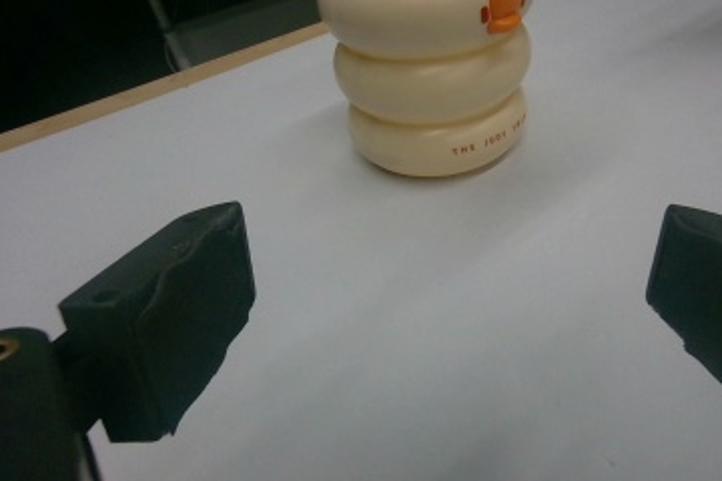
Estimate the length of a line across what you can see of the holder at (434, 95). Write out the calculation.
Actual size ≈ 9.0 cm
Edge pixels: (341, 89), (522, 89)
Size in pixels = 522 - 341 = 181 px
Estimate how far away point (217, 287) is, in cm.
7.9
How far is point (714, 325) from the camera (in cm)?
7.5
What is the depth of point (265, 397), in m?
0.15
